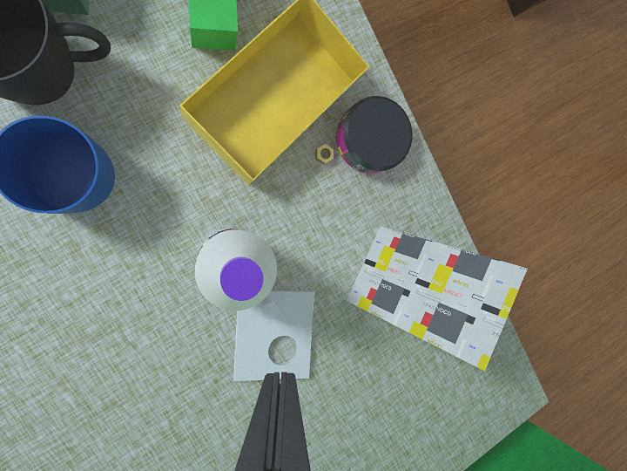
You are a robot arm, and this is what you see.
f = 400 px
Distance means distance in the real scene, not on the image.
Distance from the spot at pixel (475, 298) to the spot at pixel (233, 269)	9.5 inches
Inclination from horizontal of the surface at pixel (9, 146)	89°
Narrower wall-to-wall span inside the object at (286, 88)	3.8 inches
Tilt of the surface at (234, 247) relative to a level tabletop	59°
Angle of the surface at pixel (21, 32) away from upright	88°
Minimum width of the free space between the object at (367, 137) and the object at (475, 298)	2.6 inches
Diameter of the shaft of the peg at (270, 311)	0.7 inches
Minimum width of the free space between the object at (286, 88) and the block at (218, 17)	0.6 inches
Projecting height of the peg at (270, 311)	1.2 inches
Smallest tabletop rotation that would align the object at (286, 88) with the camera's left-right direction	45°
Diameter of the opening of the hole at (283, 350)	1.4 inches
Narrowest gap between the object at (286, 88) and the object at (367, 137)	0.7 inches
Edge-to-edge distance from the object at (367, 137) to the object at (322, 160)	0.3 inches
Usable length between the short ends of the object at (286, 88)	6.9 inches
